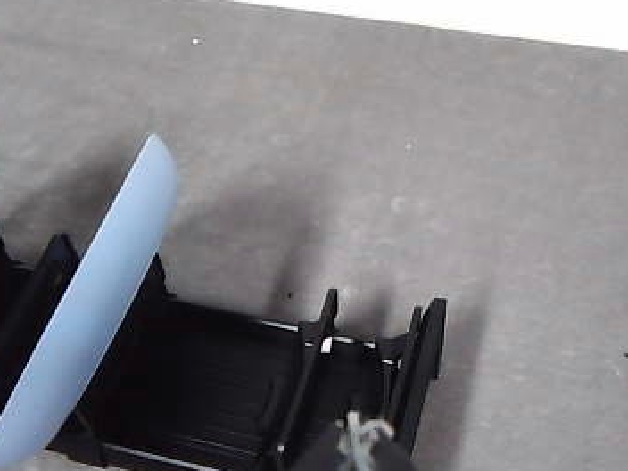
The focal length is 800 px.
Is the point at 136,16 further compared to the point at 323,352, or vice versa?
the point at 136,16

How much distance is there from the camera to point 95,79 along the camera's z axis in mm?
679

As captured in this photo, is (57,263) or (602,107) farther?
(602,107)

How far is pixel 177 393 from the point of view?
501 millimetres

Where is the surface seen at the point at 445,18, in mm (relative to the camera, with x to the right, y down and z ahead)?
(109, -180, 677)

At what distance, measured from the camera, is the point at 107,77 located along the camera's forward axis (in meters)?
0.680

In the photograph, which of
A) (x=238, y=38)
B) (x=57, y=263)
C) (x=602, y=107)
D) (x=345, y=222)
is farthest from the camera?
(x=238, y=38)

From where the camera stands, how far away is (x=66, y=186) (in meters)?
0.616

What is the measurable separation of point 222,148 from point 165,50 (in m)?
0.123

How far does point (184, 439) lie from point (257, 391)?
0.052 meters

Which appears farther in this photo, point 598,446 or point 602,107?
point 602,107

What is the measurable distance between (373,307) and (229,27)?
0.305 m

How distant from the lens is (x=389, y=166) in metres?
0.604

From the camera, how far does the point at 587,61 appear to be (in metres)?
0.652

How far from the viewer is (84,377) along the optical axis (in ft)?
1.198

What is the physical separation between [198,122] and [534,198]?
266 mm

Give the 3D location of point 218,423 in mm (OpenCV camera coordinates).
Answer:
(-58, 115, 487)

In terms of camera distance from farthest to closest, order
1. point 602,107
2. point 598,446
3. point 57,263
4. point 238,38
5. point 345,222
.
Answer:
point 238,38
point 602,107
point 345,222
point 57,263
point 598,446

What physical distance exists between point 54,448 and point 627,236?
400mm

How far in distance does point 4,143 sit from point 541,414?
1.471 feet

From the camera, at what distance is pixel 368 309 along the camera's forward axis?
53.3cm

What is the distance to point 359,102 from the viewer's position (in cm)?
64.5

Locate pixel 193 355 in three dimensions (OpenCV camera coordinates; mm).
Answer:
(-77, 77, 516)
